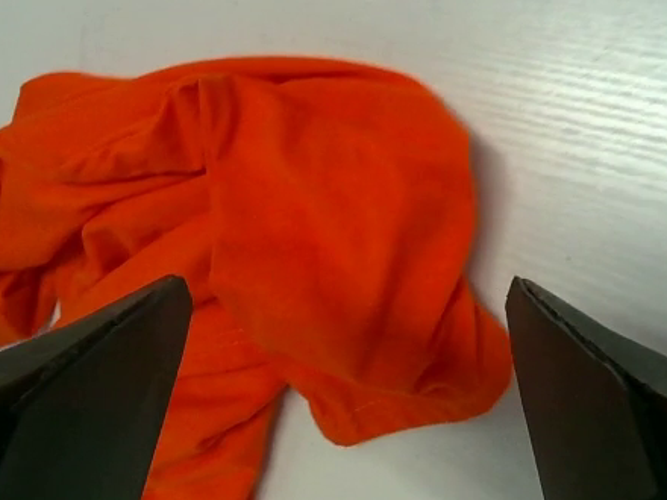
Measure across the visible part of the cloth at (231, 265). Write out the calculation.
Real span ~ 21.3 cm
Opposite edges: (125, 79), (330, 440)
Span in pixels = sqrt((330 - 125)**2 + (440 - 79)**2) = 415 px
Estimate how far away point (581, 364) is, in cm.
10.0
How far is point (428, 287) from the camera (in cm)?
23.6
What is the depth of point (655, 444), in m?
0.07
